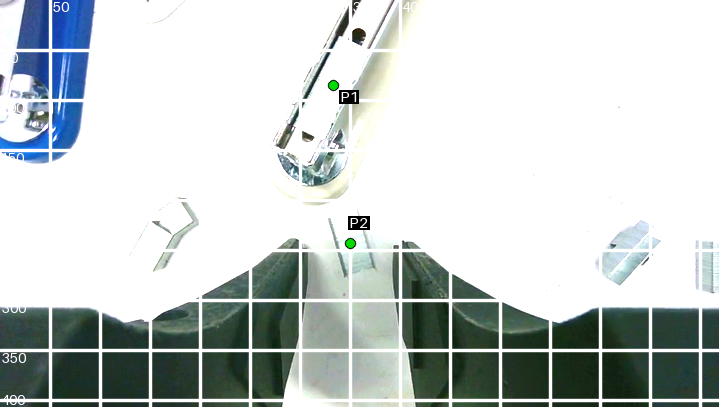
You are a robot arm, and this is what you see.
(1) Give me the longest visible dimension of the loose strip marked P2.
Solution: Roughly 2.5 cm at its longest.
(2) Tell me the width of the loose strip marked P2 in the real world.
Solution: Approximately 1.2 cm.
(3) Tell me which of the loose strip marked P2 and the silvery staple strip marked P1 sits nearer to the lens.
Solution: The silvery staple strip, it seems.
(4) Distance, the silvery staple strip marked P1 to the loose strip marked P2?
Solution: 6.3 cm
